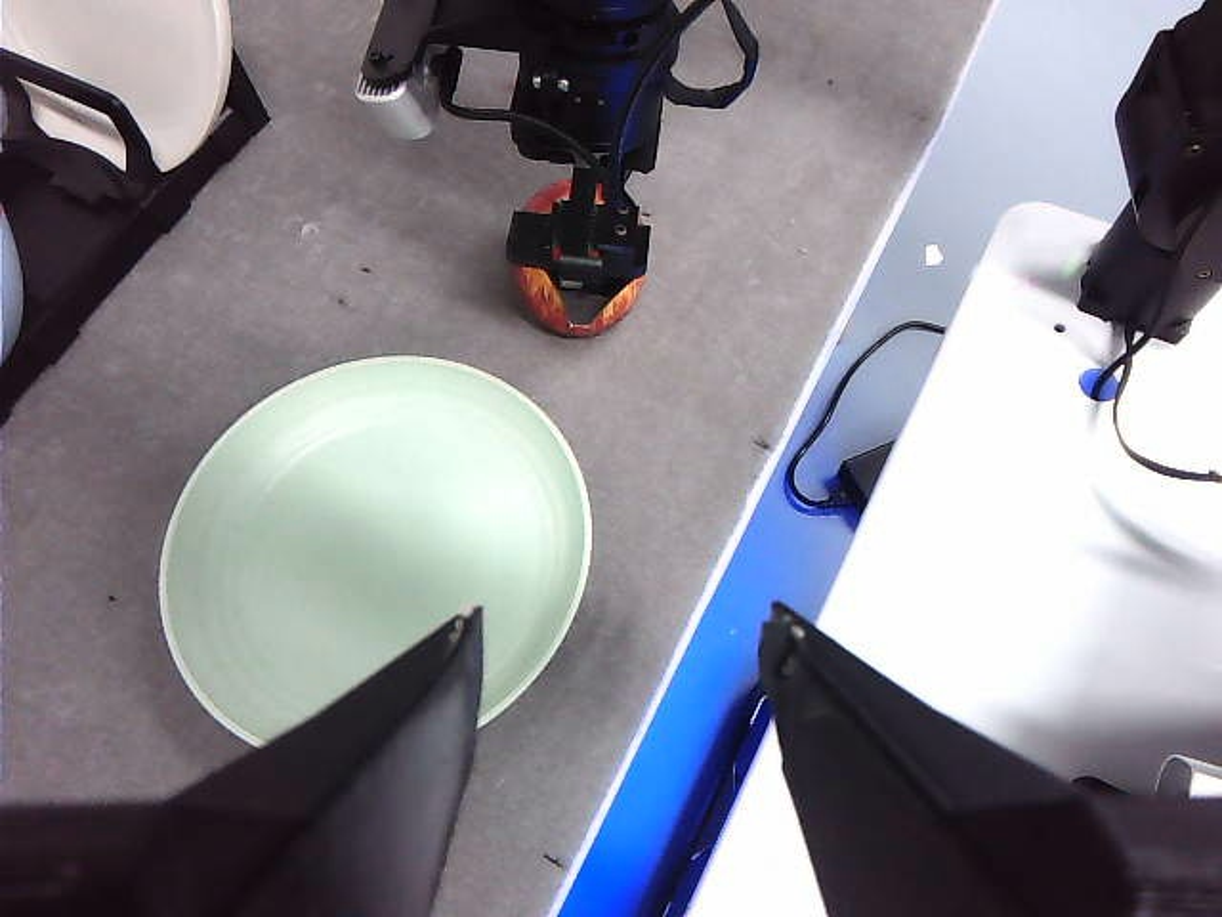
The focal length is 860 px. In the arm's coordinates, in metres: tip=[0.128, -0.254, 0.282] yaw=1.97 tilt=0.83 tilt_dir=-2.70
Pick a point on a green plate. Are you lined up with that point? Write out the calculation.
Green plate: at (392, 495)
Spot straight below the gripper: (654, 813)
Error right in the picture ≈ -0.131 m
Error up in the picture ≈ 0.151 m
Picture right, in the arm's axes = (cos(yaw), sin(yaw)) = (cos(1.97), sin(1.97)) = (-0.389, 0.921)
Picture up, in the arm's axes = (-sin(yaw), cos(yaw)) = (-0.921, -0.389)
Move = error right · picture right + error up · picture up = -0.131 · (-0.389, 0.921) + 0.151 · (-0.921, -0.389) = (-0.088, -0.179) m
Target = tip + move = (0.128, -0.254) + (-0.088, -0.179) = (0.040, -0.433) m
Length of the move = √((-0.088)² + (-0.179)²) = 0.199 m
Lined up (within 0.02 m)? 0.199 ≥ 0.02, so no
